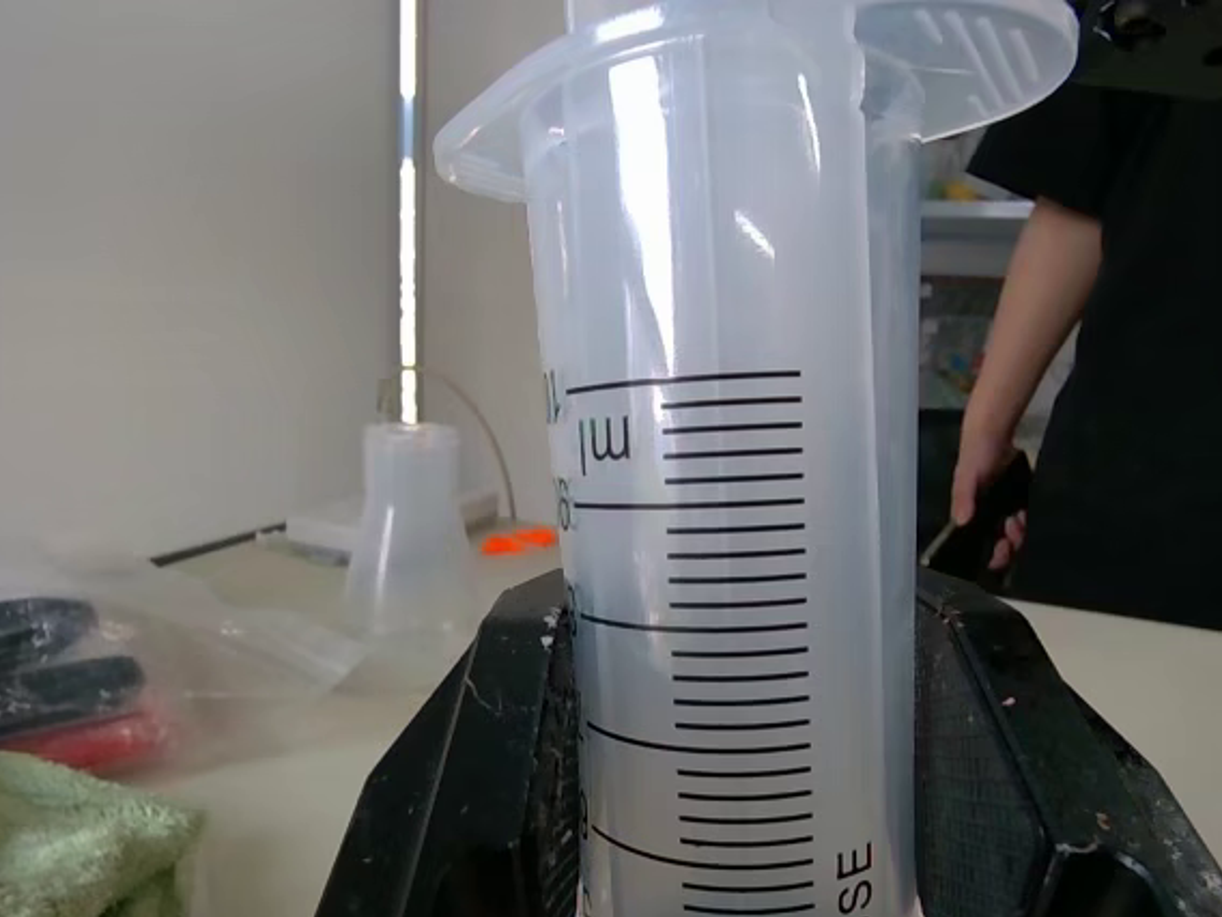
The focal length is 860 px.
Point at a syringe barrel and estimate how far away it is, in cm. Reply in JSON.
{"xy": [728, 267], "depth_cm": 7.2}
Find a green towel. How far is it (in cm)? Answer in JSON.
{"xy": [74, 915], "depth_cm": 21.5}
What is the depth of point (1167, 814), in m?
0.060
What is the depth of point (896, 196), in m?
0.075
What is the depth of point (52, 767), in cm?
27.9
